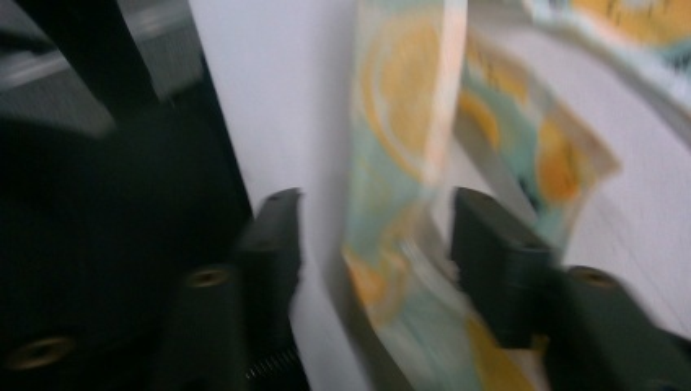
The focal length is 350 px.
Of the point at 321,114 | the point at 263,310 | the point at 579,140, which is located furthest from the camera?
the point at 321,114

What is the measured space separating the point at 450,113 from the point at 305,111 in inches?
2.47

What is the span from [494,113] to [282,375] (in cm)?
10.8

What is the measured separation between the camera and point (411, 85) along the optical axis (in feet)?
0.337

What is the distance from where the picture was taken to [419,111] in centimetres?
10.2

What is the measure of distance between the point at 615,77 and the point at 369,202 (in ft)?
0.375

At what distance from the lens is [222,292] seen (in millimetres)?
63

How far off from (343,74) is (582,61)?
0.095 m

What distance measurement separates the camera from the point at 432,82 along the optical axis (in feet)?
0.338

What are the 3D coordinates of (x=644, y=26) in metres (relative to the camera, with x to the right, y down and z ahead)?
(0.115, -0.065, 0.135)

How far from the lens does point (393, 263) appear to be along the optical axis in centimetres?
9.9

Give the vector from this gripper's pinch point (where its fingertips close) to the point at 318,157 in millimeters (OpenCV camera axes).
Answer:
(-19, -23, 24)

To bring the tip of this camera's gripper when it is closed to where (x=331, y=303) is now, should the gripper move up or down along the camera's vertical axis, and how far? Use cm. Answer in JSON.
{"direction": "down", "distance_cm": 2.7}

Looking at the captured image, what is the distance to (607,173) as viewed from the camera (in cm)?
8.5

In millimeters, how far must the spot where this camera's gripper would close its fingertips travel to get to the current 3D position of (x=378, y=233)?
14

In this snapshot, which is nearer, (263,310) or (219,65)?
(263,310)

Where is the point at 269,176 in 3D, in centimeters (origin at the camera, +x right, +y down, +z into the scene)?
(-2.8, -0.8, 13.5)

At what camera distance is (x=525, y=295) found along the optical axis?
0.221 feet

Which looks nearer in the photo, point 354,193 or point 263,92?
point 354,193

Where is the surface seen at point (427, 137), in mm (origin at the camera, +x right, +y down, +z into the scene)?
(24, -17, 102)

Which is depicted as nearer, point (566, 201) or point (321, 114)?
point (566, 201)

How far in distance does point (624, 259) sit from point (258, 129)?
0.447 feet

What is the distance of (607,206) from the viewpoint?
0.118 metres

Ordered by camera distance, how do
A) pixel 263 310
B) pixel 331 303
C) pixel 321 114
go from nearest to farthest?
pixel 263 310, pixel 331 303, pixel 321 114

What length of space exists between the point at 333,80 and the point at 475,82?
5.9 cm

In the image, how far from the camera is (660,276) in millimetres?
109

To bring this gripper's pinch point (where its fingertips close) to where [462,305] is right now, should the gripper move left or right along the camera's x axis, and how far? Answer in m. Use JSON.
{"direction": "right", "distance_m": 0.018}
